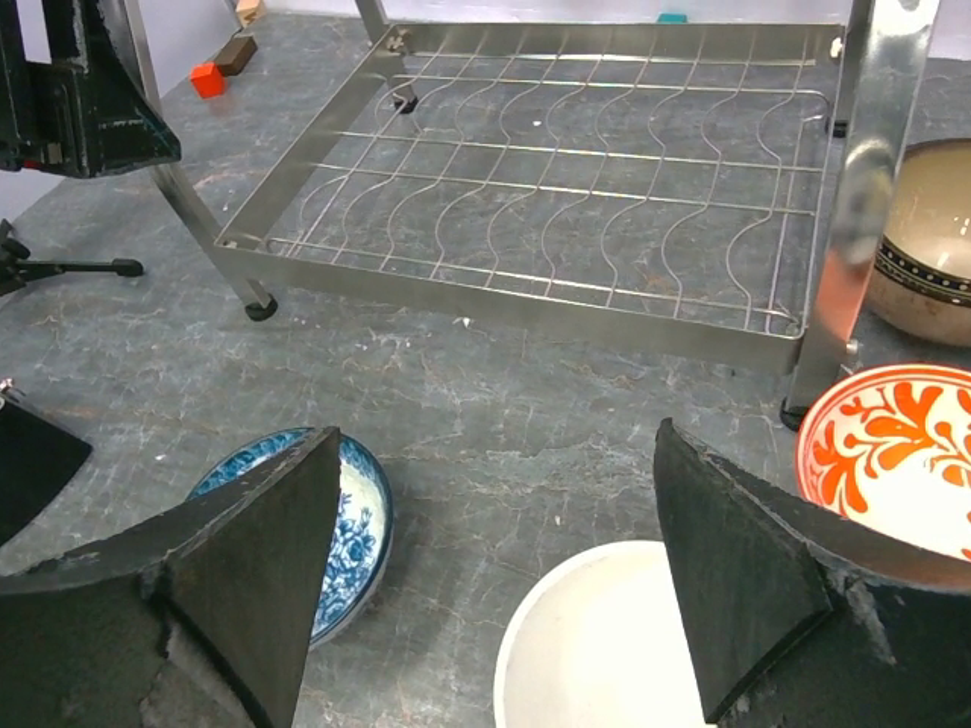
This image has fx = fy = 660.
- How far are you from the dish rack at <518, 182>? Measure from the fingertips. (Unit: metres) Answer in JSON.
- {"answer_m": 0.414}
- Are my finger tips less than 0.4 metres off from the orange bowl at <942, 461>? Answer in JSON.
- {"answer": true}
